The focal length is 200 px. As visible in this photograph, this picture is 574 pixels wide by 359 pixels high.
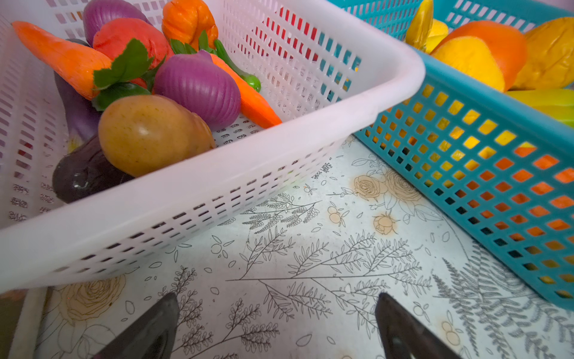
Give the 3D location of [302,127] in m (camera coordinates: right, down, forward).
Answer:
(0.011, -0.026, 0.092)

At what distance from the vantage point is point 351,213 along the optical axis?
0.19 m

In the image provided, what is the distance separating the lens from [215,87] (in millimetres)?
167

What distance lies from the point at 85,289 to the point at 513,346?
30.0 cm

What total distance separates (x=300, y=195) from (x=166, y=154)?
0.388ft

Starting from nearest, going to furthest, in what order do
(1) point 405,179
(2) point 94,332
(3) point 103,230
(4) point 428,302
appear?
1. (3) point 103,230
2. (2) point 94,332
3. (4) point 428,302
4. (1) point 405,179

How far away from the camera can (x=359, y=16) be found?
23.8cm

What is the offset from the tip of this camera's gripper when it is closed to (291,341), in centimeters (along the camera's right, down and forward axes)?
(0.9, 4.4, 3.8)

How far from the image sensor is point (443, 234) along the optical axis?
181mm

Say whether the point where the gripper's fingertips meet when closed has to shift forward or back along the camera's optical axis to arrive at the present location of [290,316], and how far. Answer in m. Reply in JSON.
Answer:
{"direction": "forward", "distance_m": 0.046}

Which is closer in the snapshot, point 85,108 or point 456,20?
point 85,108

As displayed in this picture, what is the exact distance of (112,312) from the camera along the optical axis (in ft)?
0.44

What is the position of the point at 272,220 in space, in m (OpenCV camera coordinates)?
(-0.006, 0.028, 0.178)

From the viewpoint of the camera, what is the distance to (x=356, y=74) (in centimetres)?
14.5

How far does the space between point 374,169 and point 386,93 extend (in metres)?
0.12

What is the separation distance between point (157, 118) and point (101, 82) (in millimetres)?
75

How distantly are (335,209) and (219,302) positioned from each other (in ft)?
0.39

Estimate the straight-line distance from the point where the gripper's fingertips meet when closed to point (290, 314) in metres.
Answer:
0.06

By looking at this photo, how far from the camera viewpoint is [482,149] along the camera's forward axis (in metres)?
0.14

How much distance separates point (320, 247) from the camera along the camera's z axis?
0.551 ft

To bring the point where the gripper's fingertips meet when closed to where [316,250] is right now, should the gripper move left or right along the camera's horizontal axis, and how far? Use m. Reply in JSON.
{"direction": "right", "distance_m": 0.032}

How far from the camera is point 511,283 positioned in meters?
0.16

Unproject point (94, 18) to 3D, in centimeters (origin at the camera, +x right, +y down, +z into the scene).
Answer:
(-17.7, -15.2, 19.3)

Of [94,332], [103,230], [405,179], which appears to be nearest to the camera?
[103,230]

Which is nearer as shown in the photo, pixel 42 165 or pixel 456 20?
pixel 42 165

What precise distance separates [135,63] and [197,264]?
0.15 meters

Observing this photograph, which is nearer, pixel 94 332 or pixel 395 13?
pixel 94 332
